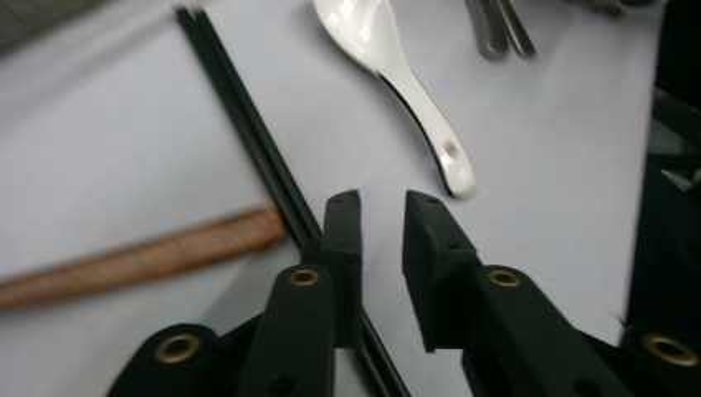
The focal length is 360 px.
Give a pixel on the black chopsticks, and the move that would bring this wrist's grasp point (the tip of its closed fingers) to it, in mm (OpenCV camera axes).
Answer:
[240, 124], offset (-56, -37, 39)

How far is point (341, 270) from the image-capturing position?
7.6 cm

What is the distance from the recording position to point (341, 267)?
7.5 cm

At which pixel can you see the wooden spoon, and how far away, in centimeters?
(141, 262), 11.4 centimeters

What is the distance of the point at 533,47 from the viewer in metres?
0.218

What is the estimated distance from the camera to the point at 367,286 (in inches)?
5.15

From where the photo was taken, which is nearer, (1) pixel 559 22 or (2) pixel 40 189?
(2) pixel 40 189

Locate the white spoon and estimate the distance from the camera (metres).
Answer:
[397, 66], 0.171 metres

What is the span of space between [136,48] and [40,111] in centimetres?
4.7

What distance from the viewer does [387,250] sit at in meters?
0.139

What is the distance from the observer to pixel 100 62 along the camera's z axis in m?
0.153

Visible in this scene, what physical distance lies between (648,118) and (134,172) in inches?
10.81

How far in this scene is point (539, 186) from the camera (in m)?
0.170

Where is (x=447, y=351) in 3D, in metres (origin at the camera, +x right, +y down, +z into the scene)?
(0.035, 0.054, 0.125)

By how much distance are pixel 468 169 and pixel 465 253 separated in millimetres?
88

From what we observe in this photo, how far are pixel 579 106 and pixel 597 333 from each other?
0.422ft

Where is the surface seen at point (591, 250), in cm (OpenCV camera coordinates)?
(10.8, 2.4, 15.8)

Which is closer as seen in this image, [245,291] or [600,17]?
[245,291]

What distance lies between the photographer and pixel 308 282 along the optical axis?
0.226 feet

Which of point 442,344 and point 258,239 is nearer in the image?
point 442,344
